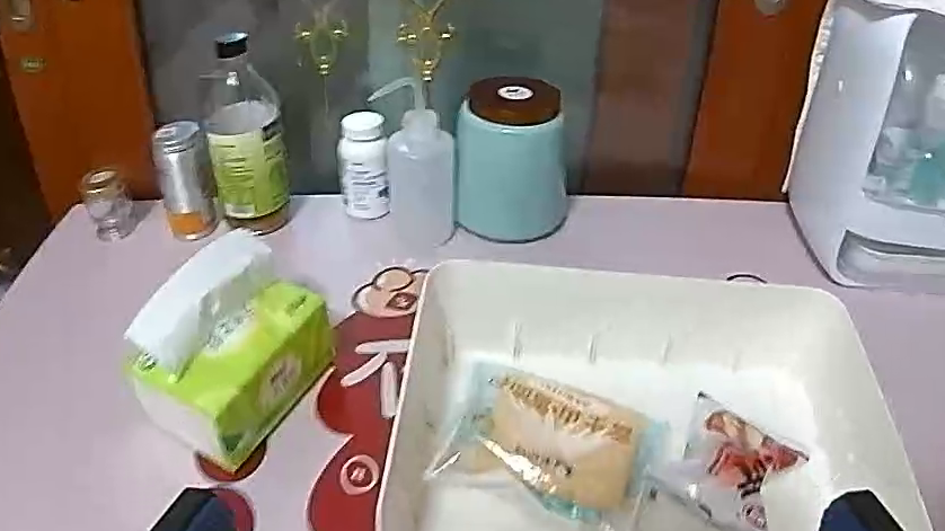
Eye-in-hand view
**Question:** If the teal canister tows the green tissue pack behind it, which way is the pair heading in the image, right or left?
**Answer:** right

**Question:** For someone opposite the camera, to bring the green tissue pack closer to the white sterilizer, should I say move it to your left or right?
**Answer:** left

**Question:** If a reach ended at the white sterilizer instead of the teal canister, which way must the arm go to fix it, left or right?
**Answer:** left

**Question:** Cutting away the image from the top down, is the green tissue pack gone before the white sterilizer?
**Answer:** no

